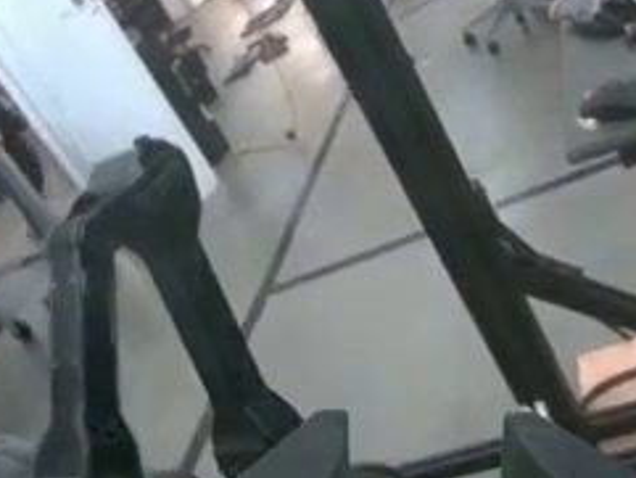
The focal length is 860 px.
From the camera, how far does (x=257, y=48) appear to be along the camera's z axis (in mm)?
5447

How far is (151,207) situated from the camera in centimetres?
65.8

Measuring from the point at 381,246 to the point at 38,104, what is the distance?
2018 mm

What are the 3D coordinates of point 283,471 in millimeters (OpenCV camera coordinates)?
(-3, 23, 84)

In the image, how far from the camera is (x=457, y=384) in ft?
7.680

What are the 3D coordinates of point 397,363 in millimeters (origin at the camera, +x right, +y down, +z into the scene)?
(243, 380, 2582)

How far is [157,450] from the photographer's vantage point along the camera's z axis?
9.311 ft

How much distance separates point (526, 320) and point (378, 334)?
2153mm

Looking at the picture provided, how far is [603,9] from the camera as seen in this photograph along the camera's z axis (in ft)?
4.499

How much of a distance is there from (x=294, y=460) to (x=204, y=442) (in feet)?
9.053

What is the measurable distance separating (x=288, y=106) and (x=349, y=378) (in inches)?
119.15

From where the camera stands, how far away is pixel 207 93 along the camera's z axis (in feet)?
17.319

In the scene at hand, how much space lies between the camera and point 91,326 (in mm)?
569

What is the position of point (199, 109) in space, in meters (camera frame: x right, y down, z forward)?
(-0.674, -0.732, 4.984)

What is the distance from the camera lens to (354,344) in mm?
2790

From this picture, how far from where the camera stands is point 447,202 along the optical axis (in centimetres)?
59.2
